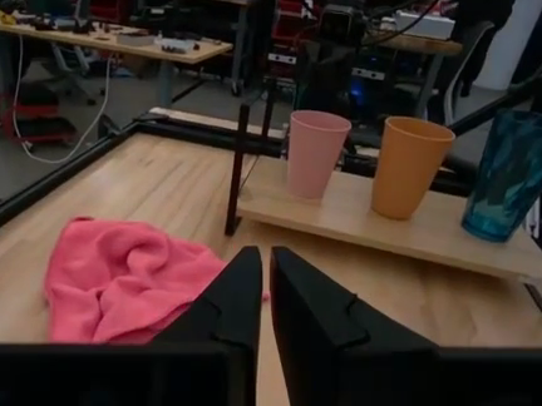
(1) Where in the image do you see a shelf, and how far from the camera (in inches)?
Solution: [394, 227], 21.9 inches
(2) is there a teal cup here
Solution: yes
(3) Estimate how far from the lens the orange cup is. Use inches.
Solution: 20.7 inches
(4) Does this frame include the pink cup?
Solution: yes
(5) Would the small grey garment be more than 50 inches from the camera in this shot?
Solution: no small grey garment visible
